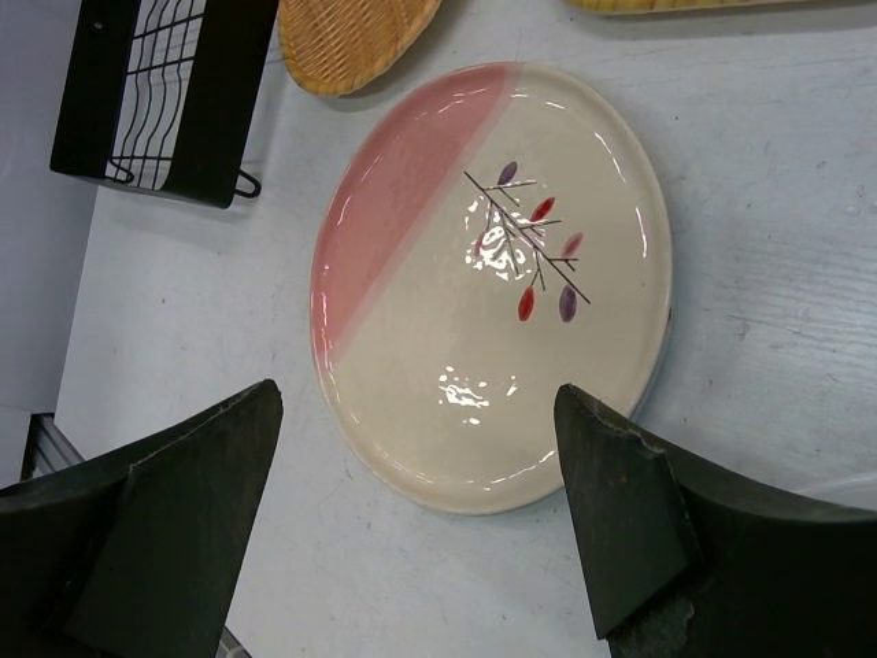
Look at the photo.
Sliding the pink-and-white plate at (495, 254) over to the round woven plate at (339, 44) would move it in the image in this vertical direction: up.
Carrying the pink-and-white plate at (495, 254) to the round woven plate at (339, 44) means a horizontal move to the left in the frame.
